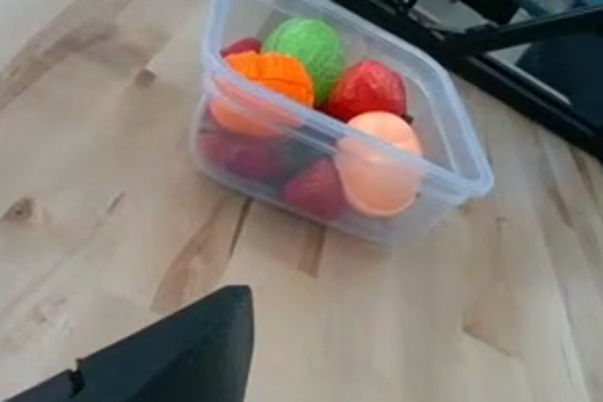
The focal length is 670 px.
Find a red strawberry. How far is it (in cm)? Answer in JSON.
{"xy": [310, 193], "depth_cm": 33.7}
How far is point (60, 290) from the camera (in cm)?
23.2
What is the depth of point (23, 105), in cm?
28.5
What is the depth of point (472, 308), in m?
0.36
